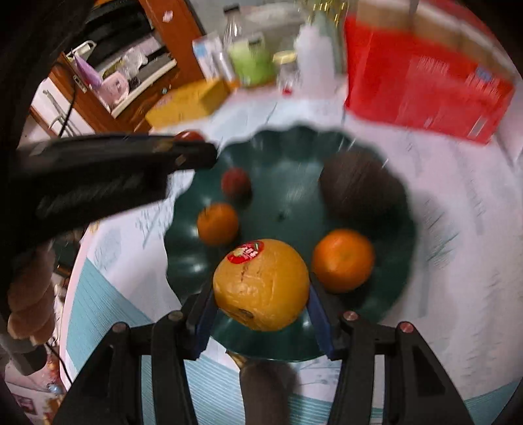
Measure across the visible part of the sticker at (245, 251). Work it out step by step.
Actual size ≈ 1.9 cm
Edge pixels: (229, 260), (263, 243)
Size in pixels = √((263 - 229)² + (260 - 243)²) = 38 px
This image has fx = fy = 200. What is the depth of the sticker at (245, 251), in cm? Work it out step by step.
Depth = focal length · actual size / size in pixels = 200 · 1.9 / 38 = 10.0 cm
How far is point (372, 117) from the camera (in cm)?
21.5
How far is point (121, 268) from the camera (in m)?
0.23
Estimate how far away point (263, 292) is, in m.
0.09
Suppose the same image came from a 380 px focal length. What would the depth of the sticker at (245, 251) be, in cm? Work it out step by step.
Depth = focal length · actual size / size in pixels = 380 · 1.9 / 38 = 19.0 cm
